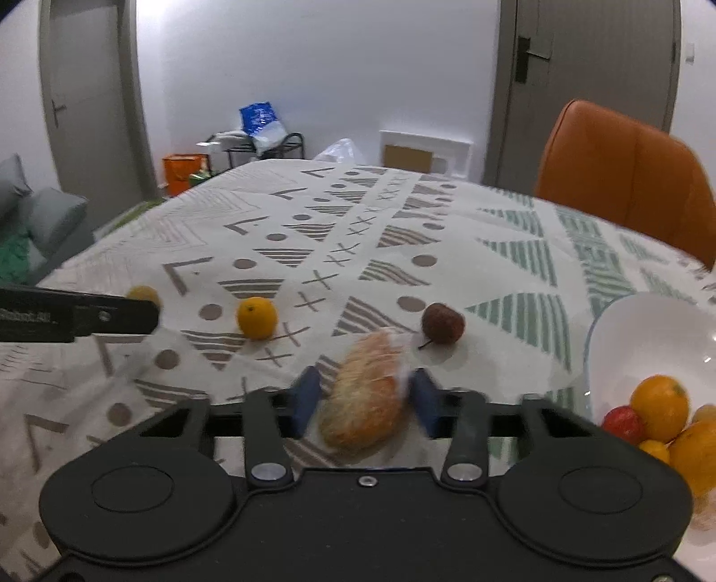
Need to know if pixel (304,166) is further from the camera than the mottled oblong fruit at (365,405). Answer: yes
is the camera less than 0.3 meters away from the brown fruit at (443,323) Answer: yes
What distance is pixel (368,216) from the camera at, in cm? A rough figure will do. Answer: roughly 31 centimeters
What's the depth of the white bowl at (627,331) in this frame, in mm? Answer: roughly 158 millimeters
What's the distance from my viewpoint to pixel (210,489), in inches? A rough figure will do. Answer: roughly 2 inches
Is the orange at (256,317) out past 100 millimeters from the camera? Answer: yes
